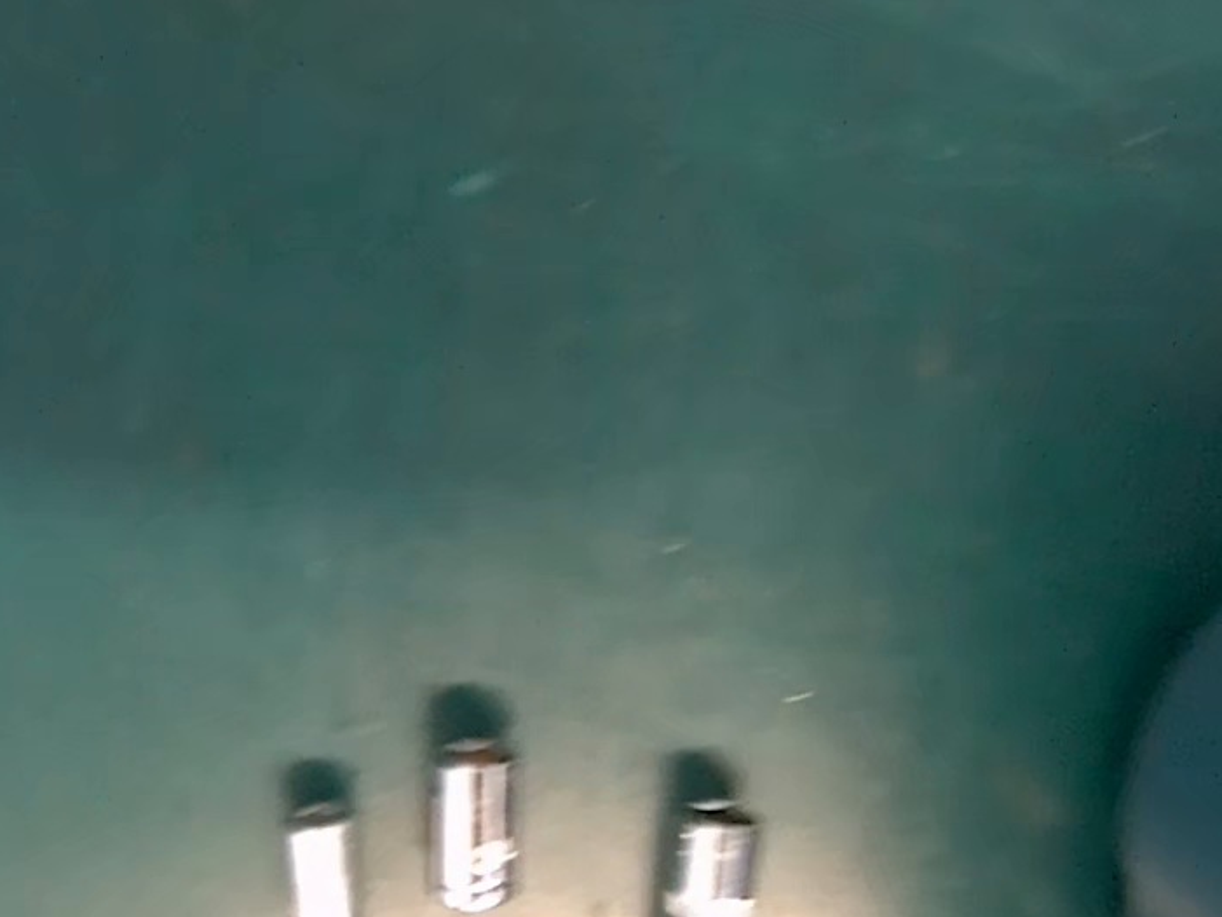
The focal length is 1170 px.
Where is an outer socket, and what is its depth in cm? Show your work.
Position in the image: (476, 773)
Opposite edges: (474, 738), (474, 912)
Apparent size = 912 - 738 = 174 px
Actual size ≈ 2.5 cm
Depth = focal length * actual size / apparent size = 1170 * 2.5 / 174 = 16.8 cm
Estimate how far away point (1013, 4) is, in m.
0.16
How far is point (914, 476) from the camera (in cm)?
17.4
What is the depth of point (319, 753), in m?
0.18
